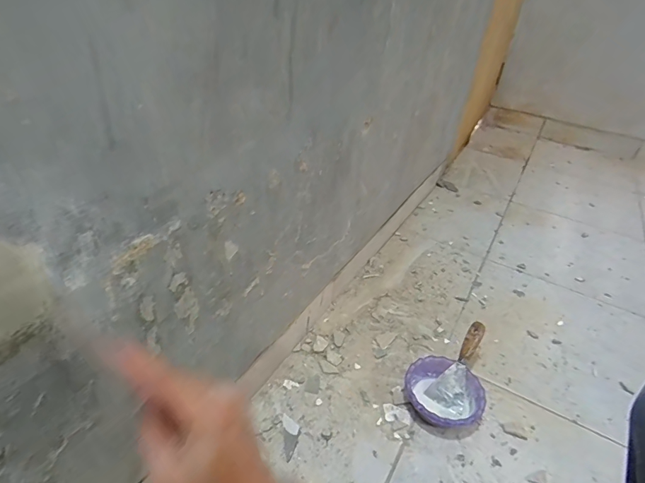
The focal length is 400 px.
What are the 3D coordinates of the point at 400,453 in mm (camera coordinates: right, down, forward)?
(122, 331, 622)

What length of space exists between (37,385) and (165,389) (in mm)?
145

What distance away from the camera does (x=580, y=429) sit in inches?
26.90

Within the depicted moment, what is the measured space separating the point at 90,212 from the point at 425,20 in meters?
0.66

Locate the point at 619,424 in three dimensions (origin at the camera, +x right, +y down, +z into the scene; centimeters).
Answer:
(51.3, 31.7, 68.8)

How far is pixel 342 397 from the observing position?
2.315 feet

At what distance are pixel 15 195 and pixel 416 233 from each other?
1.02 meters

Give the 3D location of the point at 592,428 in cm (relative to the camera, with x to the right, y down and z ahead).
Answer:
(46.5, 32.2, 68.7)

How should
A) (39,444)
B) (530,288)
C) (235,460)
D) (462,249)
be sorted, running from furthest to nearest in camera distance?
(462,249) → (530,288) → (39,444) → (235,460)

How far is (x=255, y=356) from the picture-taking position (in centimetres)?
63.3

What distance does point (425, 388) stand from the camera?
28.37 inches

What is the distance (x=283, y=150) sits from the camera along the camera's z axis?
497 millimetres

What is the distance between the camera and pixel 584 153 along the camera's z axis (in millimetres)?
1792

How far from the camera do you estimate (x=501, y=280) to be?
1006 millimetres

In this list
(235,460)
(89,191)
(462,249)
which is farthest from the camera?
(462,249)

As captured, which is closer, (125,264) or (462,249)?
(125,264)

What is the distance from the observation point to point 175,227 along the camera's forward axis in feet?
1.25

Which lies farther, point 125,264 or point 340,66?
point 340,66

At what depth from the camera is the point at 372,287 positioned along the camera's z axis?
0.95 m

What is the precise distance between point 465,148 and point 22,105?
68.81 inches

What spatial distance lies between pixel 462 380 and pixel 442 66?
0.65m

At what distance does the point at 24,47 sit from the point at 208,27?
0.482 feet

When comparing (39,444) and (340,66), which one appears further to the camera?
(340,66)
